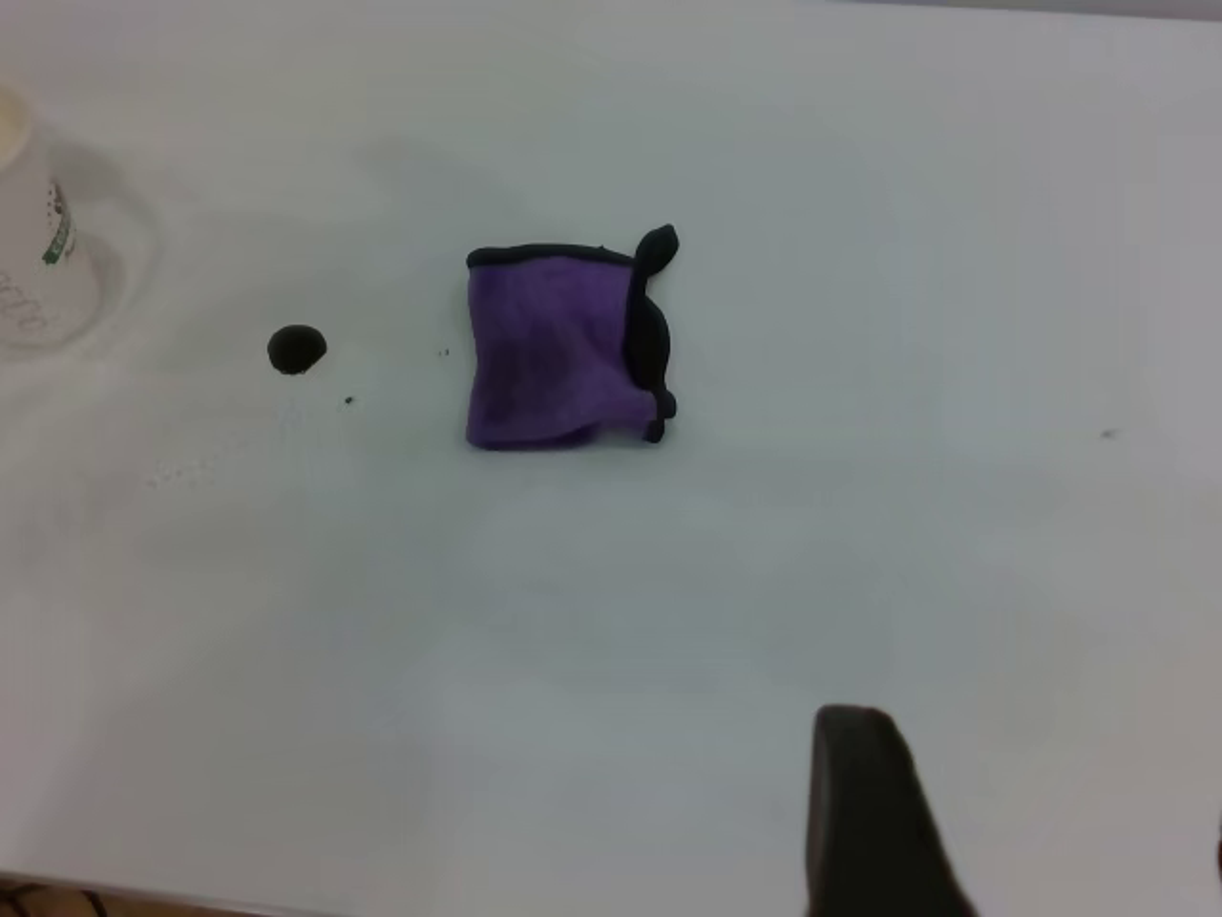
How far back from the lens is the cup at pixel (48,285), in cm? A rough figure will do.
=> 58cm.
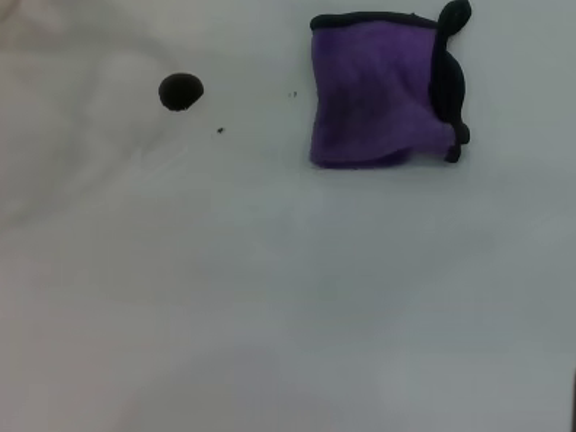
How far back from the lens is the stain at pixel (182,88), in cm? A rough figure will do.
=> 60cm.
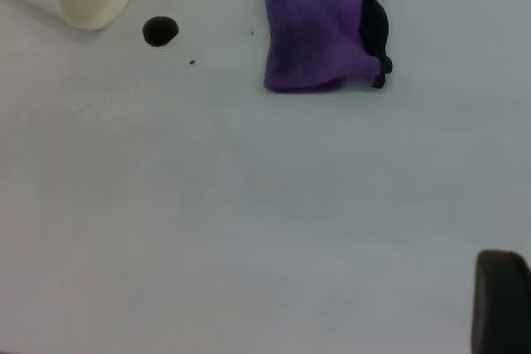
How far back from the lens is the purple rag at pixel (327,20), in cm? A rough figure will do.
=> 58cm.
